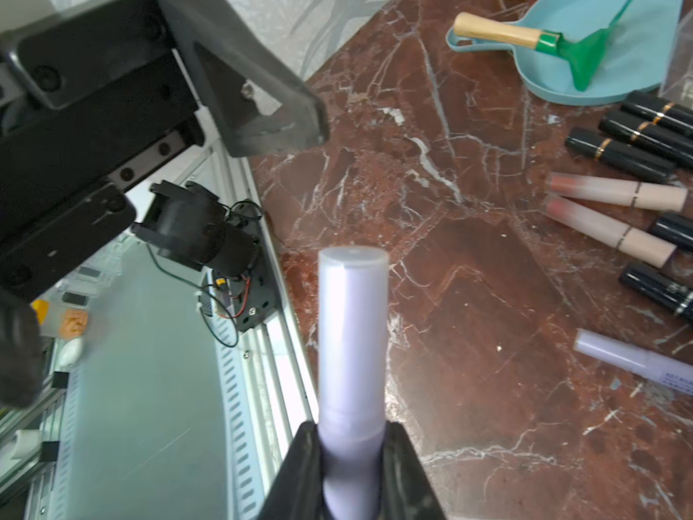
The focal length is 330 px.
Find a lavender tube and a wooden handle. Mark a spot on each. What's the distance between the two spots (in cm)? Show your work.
Lavender tube: at (354, 268), depth ≈ 7.2 cm
Wooden handle: at (473, 27), depth ≈ 35.9 cm
Gap in the image plane ≈ 26.0 cm
Depth gap = 35.9 − 7.2 = 28.7 cm
Total distance = √(gap in the image plane² + depth gap²) = √(26.0² + 28.7²) = 38.7 cm
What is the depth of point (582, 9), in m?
0.358
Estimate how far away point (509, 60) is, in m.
0.387
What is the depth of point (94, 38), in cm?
11.5
